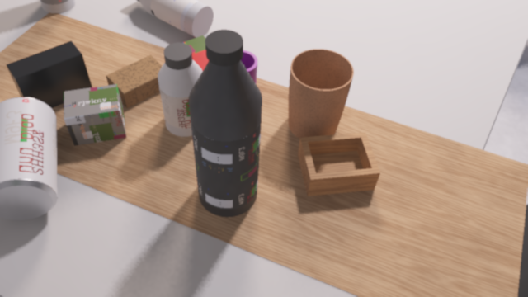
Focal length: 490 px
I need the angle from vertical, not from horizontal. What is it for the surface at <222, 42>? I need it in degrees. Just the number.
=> 90
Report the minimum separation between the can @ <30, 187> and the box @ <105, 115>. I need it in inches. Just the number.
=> 0.5
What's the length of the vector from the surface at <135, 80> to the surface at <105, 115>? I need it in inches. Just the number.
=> 3.2
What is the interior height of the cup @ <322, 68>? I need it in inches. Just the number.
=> 3.5
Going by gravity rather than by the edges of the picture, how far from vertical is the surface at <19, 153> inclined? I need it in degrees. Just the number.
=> 77
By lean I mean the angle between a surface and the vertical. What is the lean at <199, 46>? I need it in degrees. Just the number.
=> 90
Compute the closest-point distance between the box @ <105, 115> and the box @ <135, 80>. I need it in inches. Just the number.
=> 0.2
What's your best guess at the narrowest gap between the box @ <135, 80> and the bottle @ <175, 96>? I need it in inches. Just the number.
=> 1.5
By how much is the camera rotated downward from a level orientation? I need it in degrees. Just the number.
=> 50
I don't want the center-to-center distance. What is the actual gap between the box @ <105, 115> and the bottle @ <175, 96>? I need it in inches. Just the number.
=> 1.9
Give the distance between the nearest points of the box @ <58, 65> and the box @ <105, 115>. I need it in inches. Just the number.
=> 1.3
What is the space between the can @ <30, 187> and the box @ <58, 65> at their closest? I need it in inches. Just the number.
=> 1.2
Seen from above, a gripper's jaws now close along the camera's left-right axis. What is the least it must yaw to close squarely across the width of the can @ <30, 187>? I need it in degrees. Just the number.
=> 18
